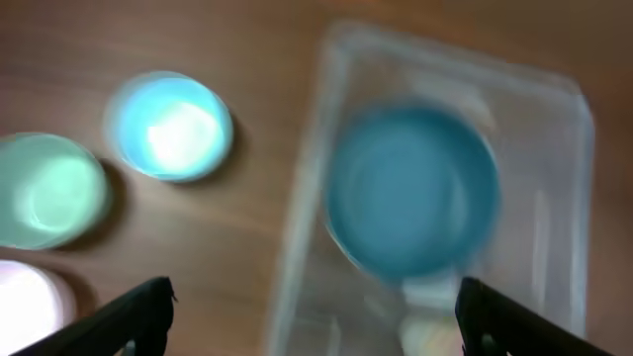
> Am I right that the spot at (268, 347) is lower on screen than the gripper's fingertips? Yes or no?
Yes.
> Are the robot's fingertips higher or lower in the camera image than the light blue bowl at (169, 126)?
The robot's fingertips are lower in the camera image.
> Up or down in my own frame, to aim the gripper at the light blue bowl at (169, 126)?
It's down.
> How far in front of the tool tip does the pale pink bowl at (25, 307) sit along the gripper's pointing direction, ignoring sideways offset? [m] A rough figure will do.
About 0.18 metres, forward only.
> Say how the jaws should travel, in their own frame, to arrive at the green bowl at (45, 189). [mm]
Move 319 millimetres left, 103 millimetres down and 257 millimetres forward.
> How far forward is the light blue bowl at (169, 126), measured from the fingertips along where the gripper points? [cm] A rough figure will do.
Estimated 32 centimetres.
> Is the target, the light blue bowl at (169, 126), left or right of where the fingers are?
Looks like left.
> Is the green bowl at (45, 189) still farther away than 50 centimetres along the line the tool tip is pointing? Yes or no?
no
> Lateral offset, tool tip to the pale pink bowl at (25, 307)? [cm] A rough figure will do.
Something like 32 centimetres left.
